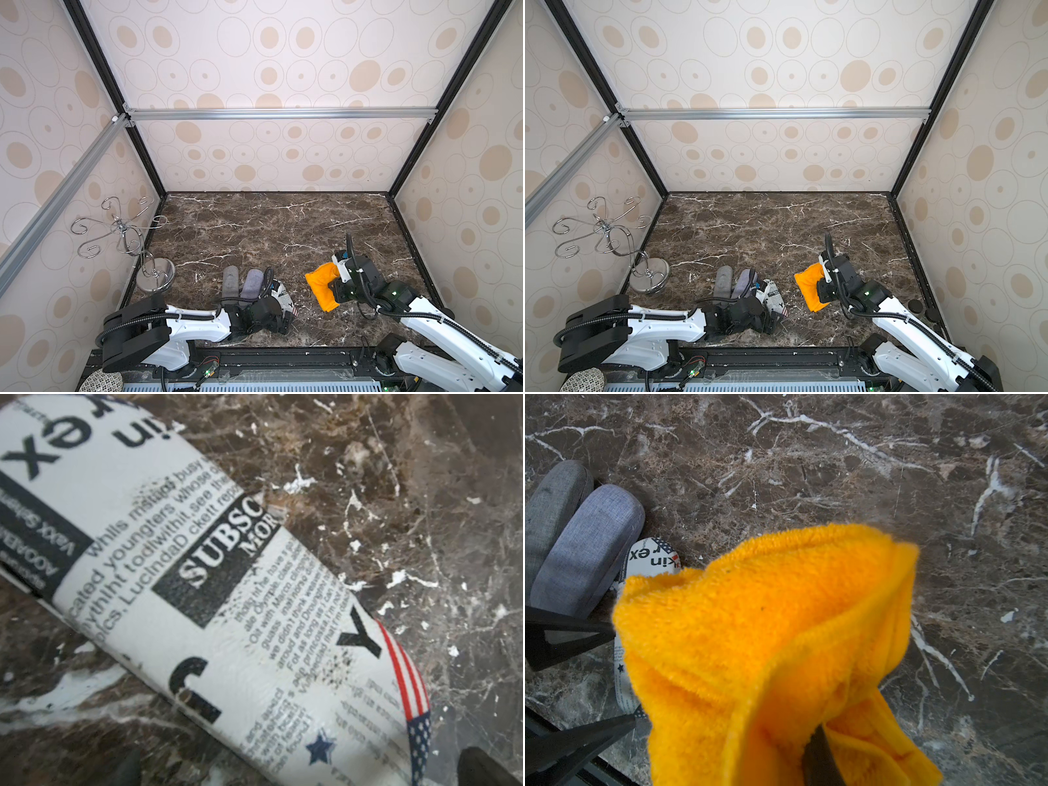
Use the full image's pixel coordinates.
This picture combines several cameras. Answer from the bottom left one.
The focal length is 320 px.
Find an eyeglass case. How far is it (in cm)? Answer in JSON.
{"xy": [190, 598], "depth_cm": 8.1}
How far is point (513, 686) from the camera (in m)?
0.165
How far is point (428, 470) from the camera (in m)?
0.172
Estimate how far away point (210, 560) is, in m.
0.087
